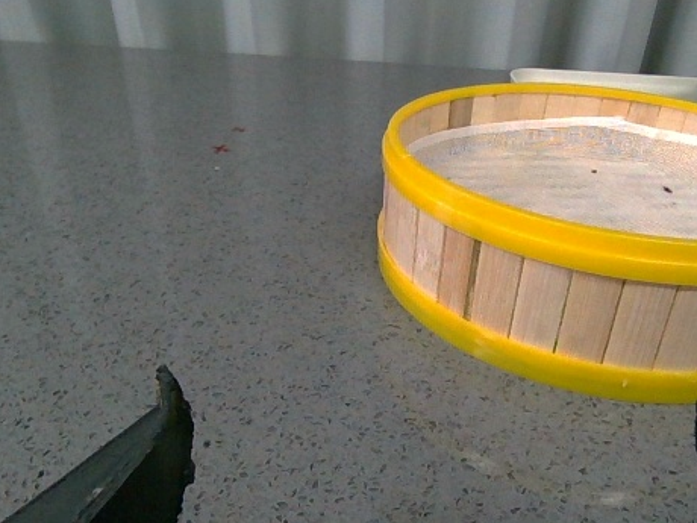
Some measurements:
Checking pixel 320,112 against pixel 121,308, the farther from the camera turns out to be pixel 320,112.
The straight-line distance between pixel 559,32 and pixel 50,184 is 594 millimetres.
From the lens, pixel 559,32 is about 723 millimetres away.
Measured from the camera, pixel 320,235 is 338 millimetres away.
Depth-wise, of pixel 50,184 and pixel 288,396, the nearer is pixel 288,396.
